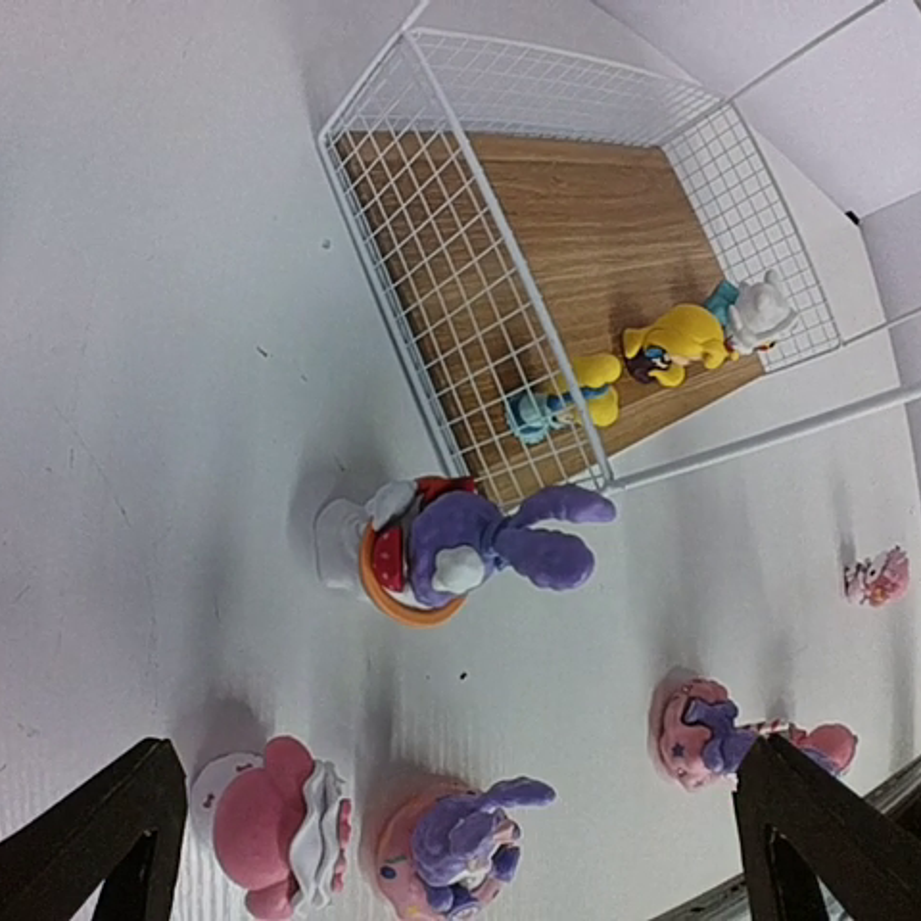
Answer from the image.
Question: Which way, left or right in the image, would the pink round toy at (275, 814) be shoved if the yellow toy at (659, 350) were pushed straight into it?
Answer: left

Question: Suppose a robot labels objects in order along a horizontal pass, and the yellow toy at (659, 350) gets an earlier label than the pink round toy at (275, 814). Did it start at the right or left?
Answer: right

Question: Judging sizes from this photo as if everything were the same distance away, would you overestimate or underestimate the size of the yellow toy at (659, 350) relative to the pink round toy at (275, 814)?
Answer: underestimate

